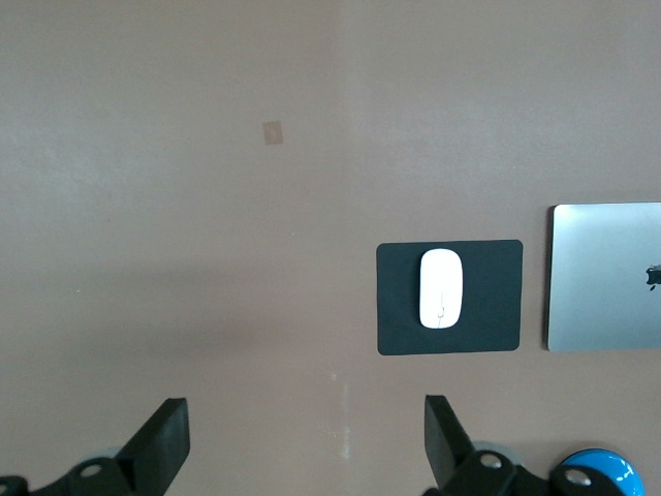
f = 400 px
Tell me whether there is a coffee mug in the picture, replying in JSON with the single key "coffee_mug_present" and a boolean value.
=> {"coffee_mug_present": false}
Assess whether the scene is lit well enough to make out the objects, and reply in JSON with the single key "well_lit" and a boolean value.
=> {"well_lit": true}
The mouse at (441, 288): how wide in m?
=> 0.059
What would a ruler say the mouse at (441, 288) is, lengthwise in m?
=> 0.113
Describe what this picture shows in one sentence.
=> A white computer mouse rests on a dark mouse pad beside a closed silver laptop on a plain beige surface, with black gripper fingers and part of a shiny blue rounded object along the bottom edge.
